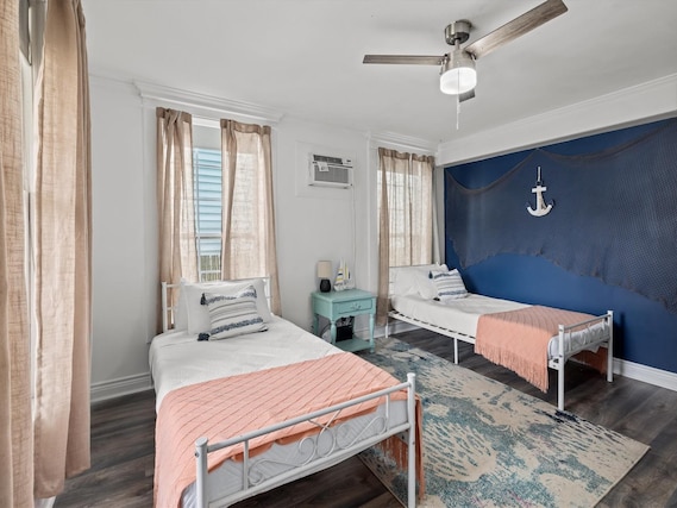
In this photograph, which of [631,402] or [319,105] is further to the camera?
[319,105]

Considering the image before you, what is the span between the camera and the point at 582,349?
2780 mm

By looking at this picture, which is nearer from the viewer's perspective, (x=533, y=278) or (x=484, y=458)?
(x=484, y=458)

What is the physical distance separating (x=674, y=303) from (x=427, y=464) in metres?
2.62

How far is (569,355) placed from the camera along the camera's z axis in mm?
2659

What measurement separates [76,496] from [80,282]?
1.16 meters

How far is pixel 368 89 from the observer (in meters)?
3.02

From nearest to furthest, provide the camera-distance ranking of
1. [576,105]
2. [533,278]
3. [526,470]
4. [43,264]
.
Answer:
[43,264] → [526,470] → [576,105] → [533,278]

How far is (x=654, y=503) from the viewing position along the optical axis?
1.67 m

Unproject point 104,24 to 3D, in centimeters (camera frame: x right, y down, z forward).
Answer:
(-146, -143, 219)

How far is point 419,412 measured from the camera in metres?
1.76

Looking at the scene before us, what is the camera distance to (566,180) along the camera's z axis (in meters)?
3.52

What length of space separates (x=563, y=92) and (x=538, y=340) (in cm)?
223

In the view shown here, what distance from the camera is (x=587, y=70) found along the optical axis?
8.61ft

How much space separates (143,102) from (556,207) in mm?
4178

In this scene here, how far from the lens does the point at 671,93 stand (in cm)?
268

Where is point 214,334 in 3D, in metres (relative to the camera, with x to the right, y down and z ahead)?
(-0.92, 0.61, 2.58)

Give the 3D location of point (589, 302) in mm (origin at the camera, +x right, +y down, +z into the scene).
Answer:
(2555, 498, 3347)

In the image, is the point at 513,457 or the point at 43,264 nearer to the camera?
the point at 43,264

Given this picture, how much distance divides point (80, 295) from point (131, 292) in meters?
1.45

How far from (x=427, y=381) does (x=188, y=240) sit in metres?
2.54

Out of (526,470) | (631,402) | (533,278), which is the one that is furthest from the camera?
(533,278)

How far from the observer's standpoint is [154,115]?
3050 millimetres
